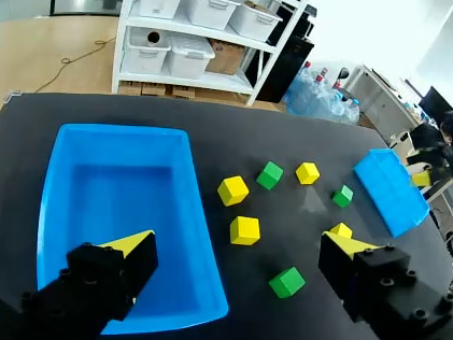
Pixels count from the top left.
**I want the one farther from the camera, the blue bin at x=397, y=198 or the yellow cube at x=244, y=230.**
I think the blue bin.

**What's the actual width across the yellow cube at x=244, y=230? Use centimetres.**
It's about 3.7 centimetres across.

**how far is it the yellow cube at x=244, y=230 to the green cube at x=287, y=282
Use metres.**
I get 0.089 metres.

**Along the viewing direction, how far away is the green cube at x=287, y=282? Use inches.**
Roughly 9.7 inches from the viewpoint.

